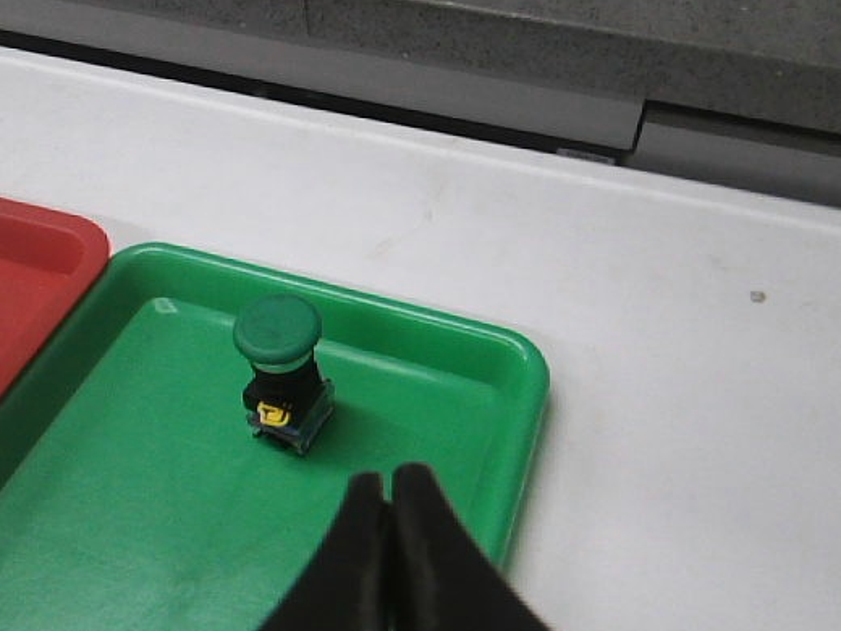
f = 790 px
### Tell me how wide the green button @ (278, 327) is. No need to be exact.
4 cm

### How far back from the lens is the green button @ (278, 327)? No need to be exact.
34 cm

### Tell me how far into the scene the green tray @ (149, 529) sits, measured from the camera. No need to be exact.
36 cm

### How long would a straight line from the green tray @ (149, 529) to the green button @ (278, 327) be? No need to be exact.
11 cm

